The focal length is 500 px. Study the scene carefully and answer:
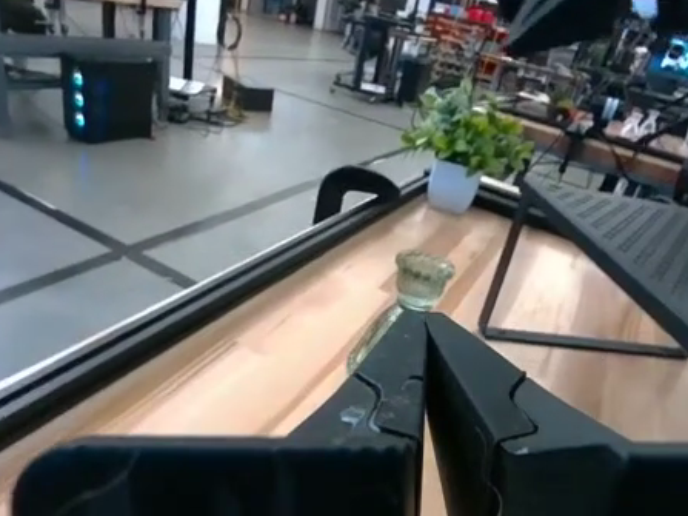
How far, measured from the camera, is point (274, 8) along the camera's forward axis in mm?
5285

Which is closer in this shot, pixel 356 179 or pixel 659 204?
pixel 659 204

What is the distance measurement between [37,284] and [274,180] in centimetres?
159.1

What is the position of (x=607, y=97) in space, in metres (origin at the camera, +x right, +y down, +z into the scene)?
(0.878, -0.534, 1.600)

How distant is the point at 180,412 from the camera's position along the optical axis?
0.973ft

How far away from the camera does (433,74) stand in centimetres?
530.9

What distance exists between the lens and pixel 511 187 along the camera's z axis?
2.352 feet

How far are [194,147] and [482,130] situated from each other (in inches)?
122.91

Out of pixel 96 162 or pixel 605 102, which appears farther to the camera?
pixel 96 162

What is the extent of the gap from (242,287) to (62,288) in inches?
66.95

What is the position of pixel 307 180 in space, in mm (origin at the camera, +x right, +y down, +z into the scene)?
(-233, -497, 3256)

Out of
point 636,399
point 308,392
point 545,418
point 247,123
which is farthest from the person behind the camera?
point 247,123

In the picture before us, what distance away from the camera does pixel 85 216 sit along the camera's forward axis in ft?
7.650

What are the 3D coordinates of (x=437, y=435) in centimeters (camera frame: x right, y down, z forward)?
(1.7, 3.1, 8.7)

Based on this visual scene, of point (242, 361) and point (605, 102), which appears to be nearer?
point (242, 361)

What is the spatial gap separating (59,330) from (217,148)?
2.115 m

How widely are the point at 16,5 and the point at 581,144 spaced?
3.182 meters

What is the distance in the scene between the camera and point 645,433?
0.345 m

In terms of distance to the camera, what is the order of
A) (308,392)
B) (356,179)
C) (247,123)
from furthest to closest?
(247,123), (356,179), (308,392)

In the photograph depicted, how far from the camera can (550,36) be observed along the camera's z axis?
14.13 inches

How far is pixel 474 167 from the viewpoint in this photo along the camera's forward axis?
61.6cm

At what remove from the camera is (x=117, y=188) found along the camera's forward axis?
2650 mm

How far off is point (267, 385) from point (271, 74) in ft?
17.206
